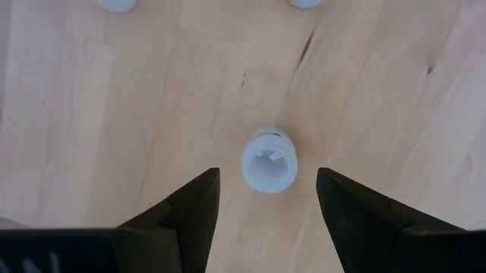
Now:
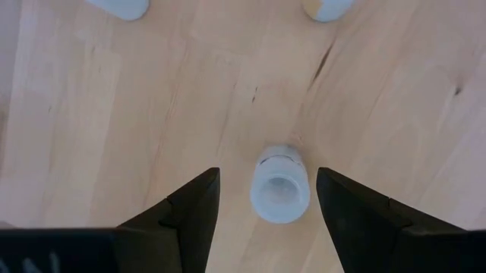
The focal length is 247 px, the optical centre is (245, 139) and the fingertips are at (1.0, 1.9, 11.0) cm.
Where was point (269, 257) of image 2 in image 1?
[263, 233]
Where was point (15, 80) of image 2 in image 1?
[7, 74]
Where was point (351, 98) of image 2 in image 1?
[334, 79]
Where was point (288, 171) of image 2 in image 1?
[277, 144]
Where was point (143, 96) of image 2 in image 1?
[137, 86]
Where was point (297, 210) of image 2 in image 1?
[286, 179]
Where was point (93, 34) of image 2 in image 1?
[85, 27]
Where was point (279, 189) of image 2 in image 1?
[269, 161]
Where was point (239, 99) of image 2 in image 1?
[229, 85]
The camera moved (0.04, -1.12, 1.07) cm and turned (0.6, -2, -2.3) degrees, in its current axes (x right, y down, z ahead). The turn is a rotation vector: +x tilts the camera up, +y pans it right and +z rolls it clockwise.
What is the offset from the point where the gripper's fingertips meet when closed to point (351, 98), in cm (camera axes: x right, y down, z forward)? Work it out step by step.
Same point in image 1: (334, 79)
Lens distortion: small
With the camera's turn undone = (334, 79) rotated by (-0.6, 2, 2.3) degrees = (346, 85)
Parallax in y = 85 - 98 = -13 px
Pixels from centre = 85 - 139 = -54 px
Depth = (focal length × move down - pixels from centre × move ahead) / parallax = (247 × (-1.12) - (-54) × 1.07) / (-13) = (-276.64 - (-57.78)) / (-13) = -218.86 / (-13) = 16.8 cm
Right of the camera = (x - centre x) × depth / focal length = (351 - 245) × 16.8 / 247 = 7.2 cm
Down from the camera = (y - centre y) × depth / focal length = (98 - 139) × 16.8 / 247 = -2.8 cm
From the fingertips = (right, down, depth) - fingertips = (7.2, -2.8, 16.8) - (1.0, 1.9, 11.0) = (6.2, -4.7, 5.8) cm
If I closed now, would that point be between the fingertips? no
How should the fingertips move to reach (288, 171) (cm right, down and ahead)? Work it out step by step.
Same point in image 1: (277, 144)
Lens distortion: small
With the camera's turn undone = (277, 144) rotated by (-0.6, 2, 2.3) degrees = (286, 148)
Parallax in y = 148 - 171 = -23 px
Pixels from centre = 148 - 139 = 9 px
Depth = (focal length × move down - pixels from centre × move ahead) / parallax = (247 × (-1.12) - 9 × 1.07) / (-23) = (-276.64 - 9.63) / (-23) = -286.27 / (-23) = 12.4 cm
Right of the camera = (x - centre x) × depth / focal length = (288 - 245) × 12.4 / 247 = 2.2 cm
Down from the camera = (y - centre y) × depth / focal length = (171 - 139) × 12.4 / 247 = 1.6 cm
From the fingertips = (right, down, depth) - fingertips = (2.2, 1.6, 12.4) - (1.0, 1.9, 11.0) = (1.2, -0.3, 1.4) cm
If I closed now, would that point be between the fingertips? no
